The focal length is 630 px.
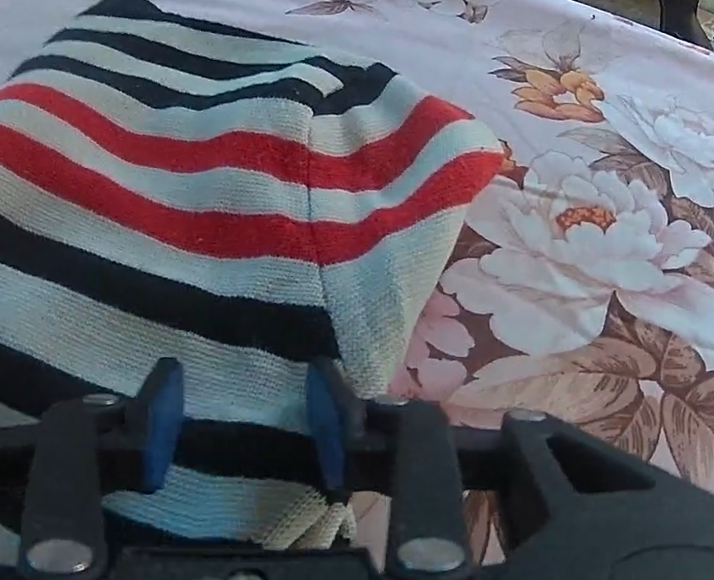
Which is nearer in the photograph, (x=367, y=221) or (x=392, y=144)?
(x=367, y=221)

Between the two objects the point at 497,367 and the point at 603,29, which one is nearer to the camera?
the point at 497,367

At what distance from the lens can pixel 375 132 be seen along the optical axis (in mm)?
249

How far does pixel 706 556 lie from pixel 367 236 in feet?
0.52

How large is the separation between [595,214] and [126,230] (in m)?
0.21

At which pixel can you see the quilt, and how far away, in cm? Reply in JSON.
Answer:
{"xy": [686, 204], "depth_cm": 29.7}

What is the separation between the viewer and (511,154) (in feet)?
1.02

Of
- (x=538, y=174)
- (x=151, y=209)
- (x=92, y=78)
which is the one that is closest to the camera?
(x=151, y=209)

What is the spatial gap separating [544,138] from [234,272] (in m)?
0.20

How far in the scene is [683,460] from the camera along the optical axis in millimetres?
206

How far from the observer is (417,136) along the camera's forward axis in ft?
0.81

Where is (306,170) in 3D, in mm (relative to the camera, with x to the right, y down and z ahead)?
(-18, -43, 224)

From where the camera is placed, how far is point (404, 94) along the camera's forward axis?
0.27m

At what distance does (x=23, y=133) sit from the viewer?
21.4 cm

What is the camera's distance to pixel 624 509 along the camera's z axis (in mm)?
67

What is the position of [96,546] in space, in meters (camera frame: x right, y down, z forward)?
(-0.026, 0.028, 0.058)

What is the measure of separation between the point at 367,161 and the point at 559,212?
107 millimetres

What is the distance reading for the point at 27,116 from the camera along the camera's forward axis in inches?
8.70
